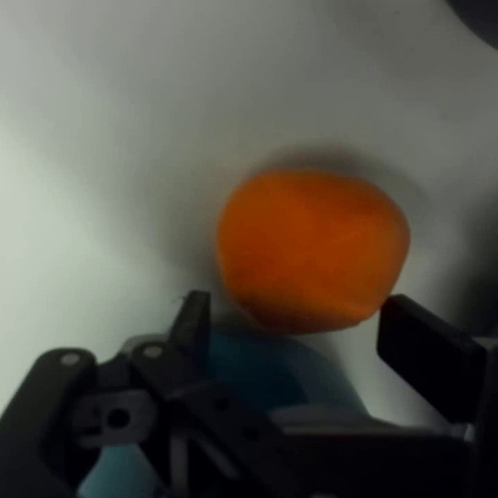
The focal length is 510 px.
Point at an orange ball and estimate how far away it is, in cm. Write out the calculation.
Location: (312, 234)
Edge pixels: (217, 246), (404, 257)
Span in pixels = sqrt((404 - 217)**2 + (257 - 246)**2) = 187 px
Physical span ~ 5.8 cm
Distance from the camera = focal length * physical span / span in pixels = 510 * 5.8 / 187 = 15.8 cm
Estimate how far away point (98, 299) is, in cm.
19.6
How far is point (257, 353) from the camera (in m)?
0.181
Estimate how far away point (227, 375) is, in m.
0.168
